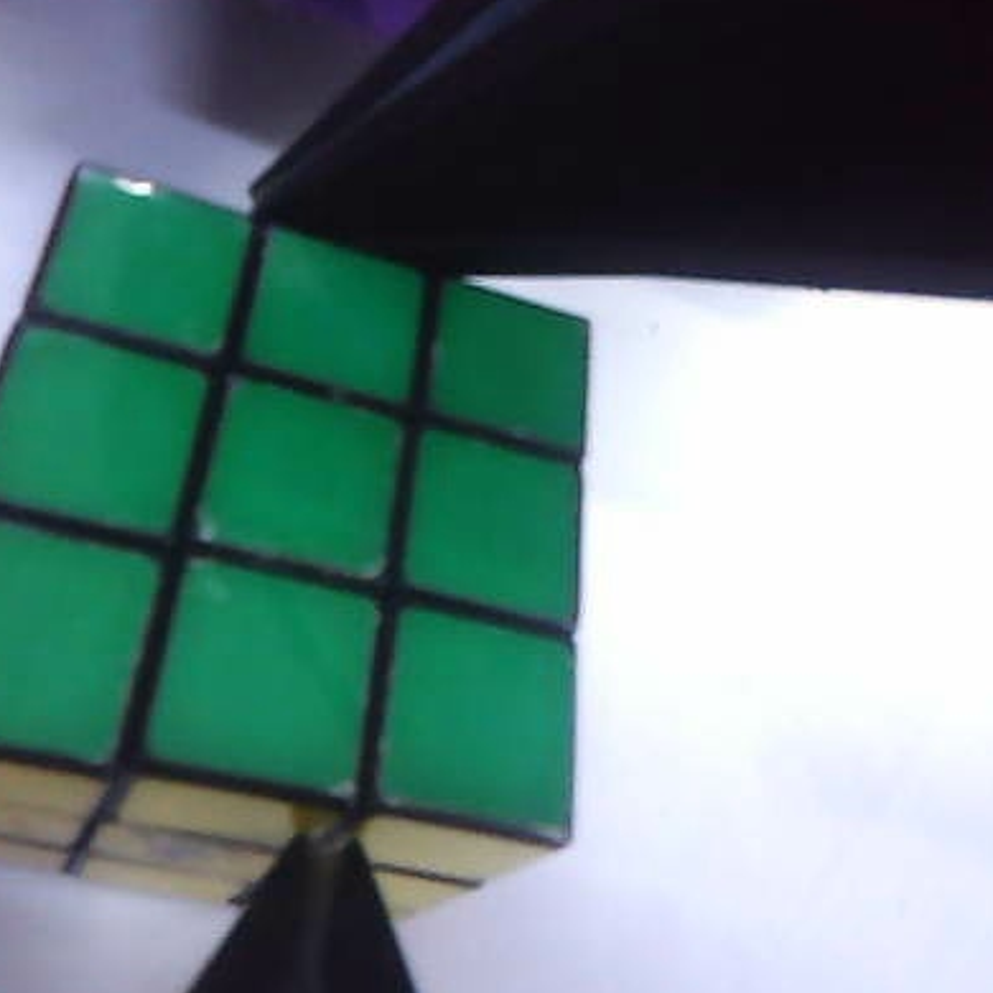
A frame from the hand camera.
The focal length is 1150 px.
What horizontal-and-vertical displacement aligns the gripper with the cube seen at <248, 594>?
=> 1 cm to the left and 2 cm up.
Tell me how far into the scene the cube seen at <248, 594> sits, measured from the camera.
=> 10 cm.
